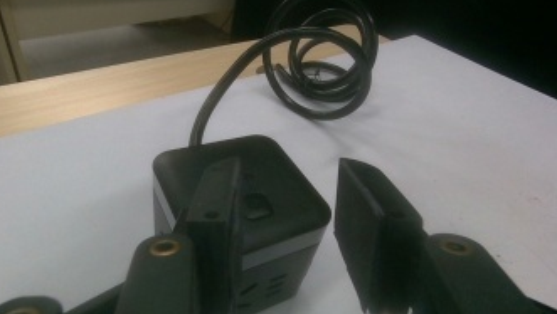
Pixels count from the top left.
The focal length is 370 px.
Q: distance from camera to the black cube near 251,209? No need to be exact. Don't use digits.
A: fourteen centimetres
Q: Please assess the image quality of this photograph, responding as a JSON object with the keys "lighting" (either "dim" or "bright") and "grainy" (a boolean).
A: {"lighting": "dim", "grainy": true}
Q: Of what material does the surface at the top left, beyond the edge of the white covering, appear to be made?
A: The surface appears to be made of light-coloured wood or a wood-effect laminate.
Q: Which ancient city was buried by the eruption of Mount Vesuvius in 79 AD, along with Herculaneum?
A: Pompeii
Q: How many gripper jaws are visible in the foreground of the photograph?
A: Two gripper jaws
